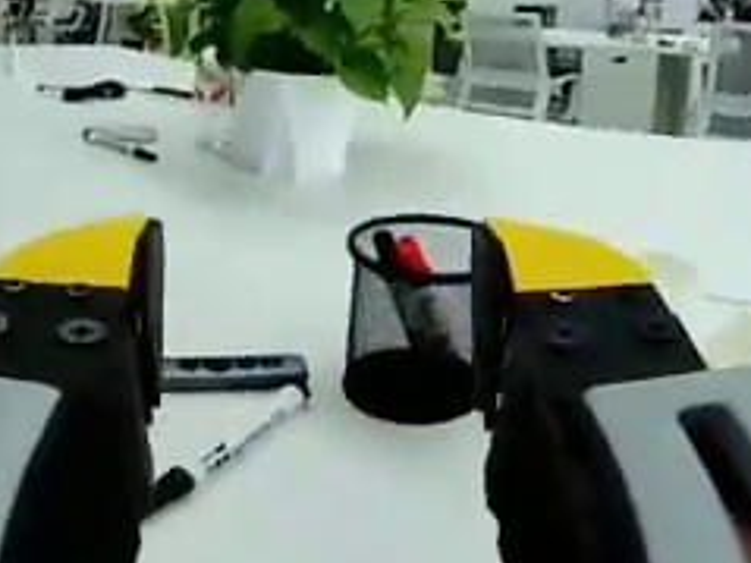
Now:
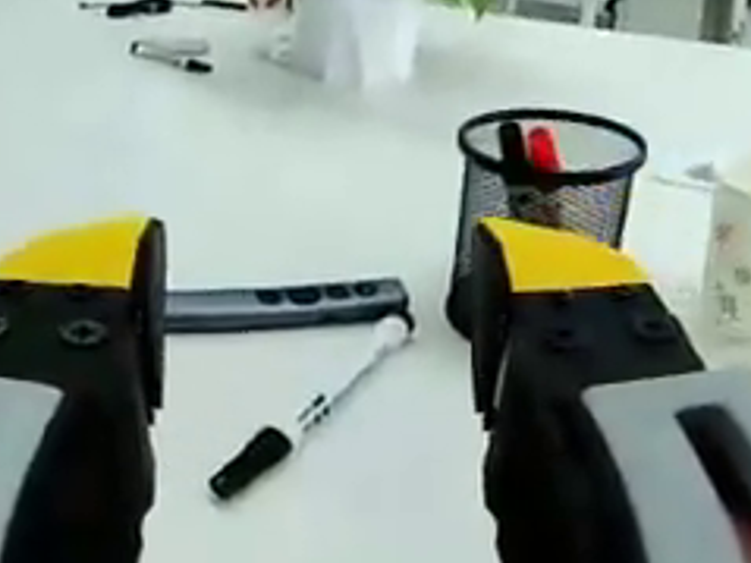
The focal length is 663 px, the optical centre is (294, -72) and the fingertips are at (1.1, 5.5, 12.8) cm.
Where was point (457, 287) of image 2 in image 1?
[352, 365]
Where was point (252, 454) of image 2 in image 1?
[162, 487]
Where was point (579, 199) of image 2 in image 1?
[446, 297]
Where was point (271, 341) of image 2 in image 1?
[188, 401]
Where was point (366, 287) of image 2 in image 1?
[271, 360]
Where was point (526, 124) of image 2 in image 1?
[399, 230]
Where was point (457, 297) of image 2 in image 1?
[352, 373]
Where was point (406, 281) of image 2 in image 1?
[307, 357]
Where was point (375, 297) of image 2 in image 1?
[278, 369]
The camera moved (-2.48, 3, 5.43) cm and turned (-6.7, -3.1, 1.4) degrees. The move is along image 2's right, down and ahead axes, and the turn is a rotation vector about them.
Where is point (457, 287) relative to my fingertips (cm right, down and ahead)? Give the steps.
Same point in image 1: (352, 365)
Lens distortion: too large to triangulate
Depth by eye: about 28.1 cm
Right of the camera: about 7.9 cm
Down from the camera: about 17.4 cm
From the fingertips = (right, down, depth) - fingertips = (7.9, 17.4, 28.1) - (1.1, 5.5, 12.8) = (6.8, 11.9, 15.3) cm
Between the fingers? no
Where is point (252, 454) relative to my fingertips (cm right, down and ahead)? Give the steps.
Same point in image 1: (162, 487)
Lens distortion: too large to triangulate
Depth by eye: about 17.6 cm
Right of the camera: about -1.5 cm
Down from the camera: about 18.2 cm
From the fingertips = (right, down, depth) - fingertips = (-1.5, 18.2, 17.6) - (1.1, 5.5, 12.8) = (-2.6, 12.7, 4.8) cm
Between the fingers? no
